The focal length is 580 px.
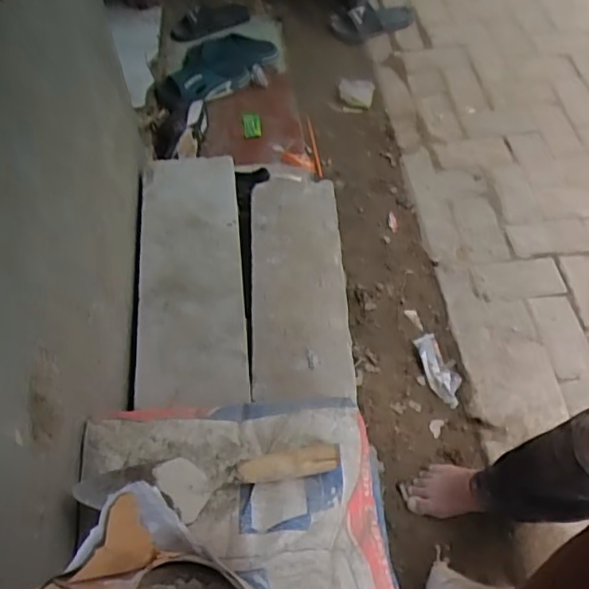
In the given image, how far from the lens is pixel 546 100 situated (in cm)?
154.2

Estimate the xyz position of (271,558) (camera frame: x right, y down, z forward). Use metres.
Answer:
(-0.027, 0.301, 0.661)

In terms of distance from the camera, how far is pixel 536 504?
2.898 ft

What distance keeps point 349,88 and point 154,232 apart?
81.4 cm

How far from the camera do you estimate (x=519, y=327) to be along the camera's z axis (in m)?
1.253

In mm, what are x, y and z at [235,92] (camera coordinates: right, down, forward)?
(-165, -570, 1635)

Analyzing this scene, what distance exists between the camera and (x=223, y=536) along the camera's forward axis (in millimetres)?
665

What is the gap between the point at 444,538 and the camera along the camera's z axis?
1.033m

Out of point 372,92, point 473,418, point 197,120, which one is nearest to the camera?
point 473,418

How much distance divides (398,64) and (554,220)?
670mm

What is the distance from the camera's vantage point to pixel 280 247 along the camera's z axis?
1.234 m

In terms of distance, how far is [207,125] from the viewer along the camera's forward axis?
1.483 m

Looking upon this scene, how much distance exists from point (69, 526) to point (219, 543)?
0.169 metres

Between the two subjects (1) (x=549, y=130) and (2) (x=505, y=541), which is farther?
(1) (x=549, y=130)

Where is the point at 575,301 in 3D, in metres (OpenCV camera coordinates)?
(0.623, 0.015, 1.285)

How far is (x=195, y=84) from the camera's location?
5.048 ft

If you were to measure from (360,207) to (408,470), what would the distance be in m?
0.648

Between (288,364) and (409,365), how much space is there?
28.1cm

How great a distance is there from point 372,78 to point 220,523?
4.482 feet

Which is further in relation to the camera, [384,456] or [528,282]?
[528,282]

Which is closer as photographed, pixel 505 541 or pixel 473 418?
pixel 505 541

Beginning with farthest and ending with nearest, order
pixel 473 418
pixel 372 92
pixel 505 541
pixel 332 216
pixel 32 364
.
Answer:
pixel 372 92 → pixel 332 216 → pixel 473 418 → pixel 505 541 → pixel 32 364

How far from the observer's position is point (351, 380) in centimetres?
109.4
